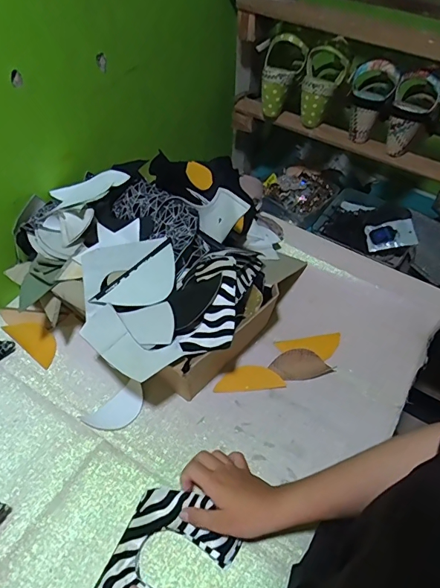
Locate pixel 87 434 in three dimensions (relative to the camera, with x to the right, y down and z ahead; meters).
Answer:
(-0.180, 0.190, 0.573)

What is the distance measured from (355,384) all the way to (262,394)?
0.459 ft

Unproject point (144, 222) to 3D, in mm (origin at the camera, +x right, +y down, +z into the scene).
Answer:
(-110, -103, 615)

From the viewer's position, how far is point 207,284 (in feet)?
1.80

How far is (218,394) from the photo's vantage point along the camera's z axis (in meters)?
0.62

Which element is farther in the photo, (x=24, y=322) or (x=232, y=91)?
(x=232, y=91)

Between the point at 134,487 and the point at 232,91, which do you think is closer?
the point at 134,487

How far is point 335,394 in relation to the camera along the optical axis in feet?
2.03

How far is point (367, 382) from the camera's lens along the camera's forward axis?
631 millimetres

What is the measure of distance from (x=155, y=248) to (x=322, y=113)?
437 millimetres

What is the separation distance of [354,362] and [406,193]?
0.69 metres

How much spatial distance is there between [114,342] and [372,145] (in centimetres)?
59.0

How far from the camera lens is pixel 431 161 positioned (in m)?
0.74

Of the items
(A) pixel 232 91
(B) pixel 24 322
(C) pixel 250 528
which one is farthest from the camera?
(A) pixel 232 91

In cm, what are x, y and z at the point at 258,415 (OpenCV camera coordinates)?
(5.4, 17.2, 59.7)

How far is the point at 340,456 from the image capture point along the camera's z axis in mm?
564

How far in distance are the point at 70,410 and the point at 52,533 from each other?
15.3 centimetres

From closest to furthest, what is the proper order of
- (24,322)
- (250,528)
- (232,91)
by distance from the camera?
(250,528) < (24,322) < (232,91)

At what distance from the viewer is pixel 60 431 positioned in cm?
57.4

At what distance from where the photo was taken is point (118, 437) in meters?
0.57

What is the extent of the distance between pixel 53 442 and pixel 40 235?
0.28 metres

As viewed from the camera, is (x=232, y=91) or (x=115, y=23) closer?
(x=115, y=23)

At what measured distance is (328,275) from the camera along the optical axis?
738 mm
